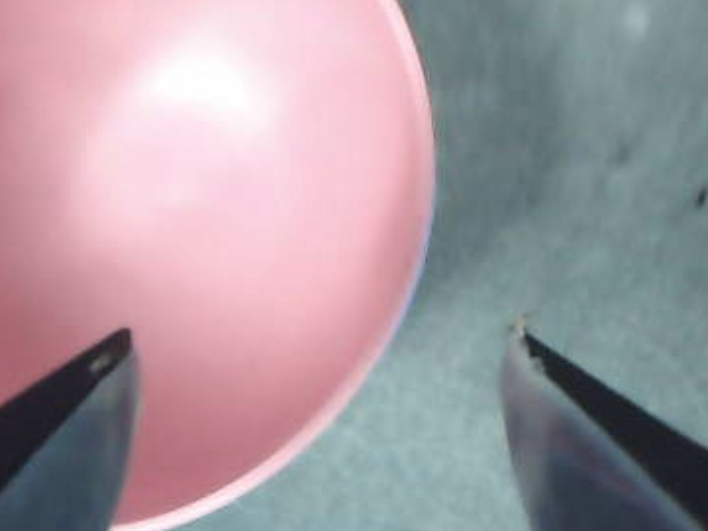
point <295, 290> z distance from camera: 22.4 centimeters
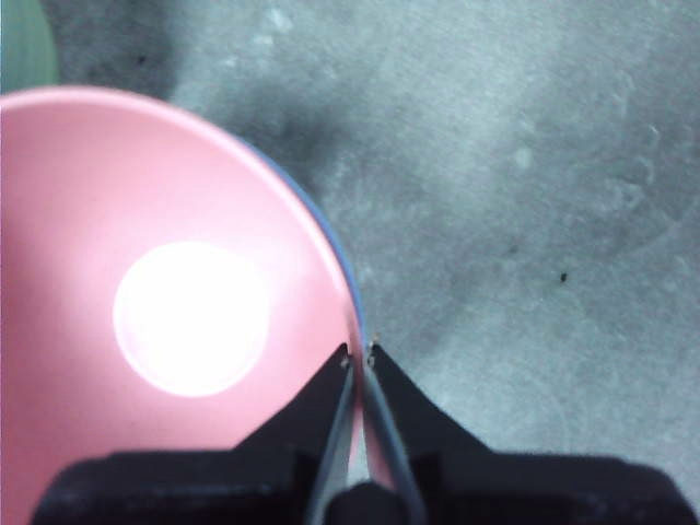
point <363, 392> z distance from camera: 11.5 centimeters
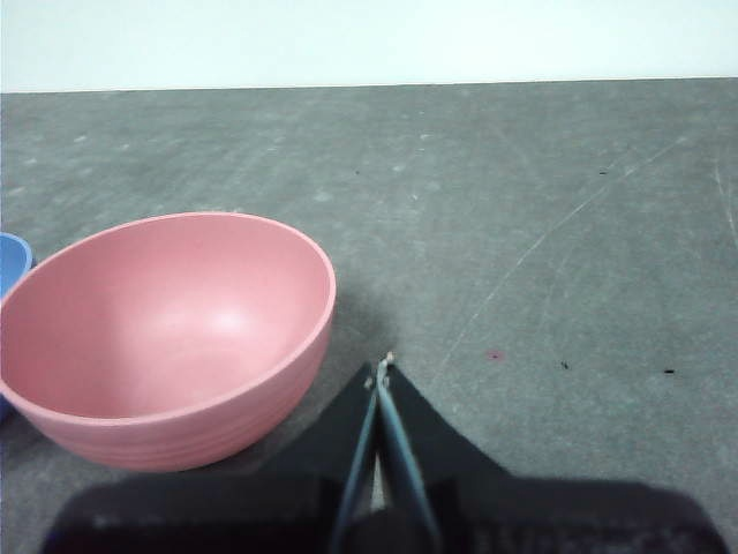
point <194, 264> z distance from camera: 30.4 centimeters
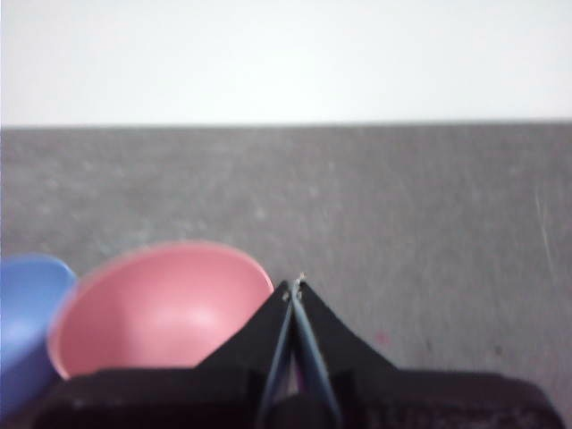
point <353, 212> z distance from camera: 50.5 centimeters
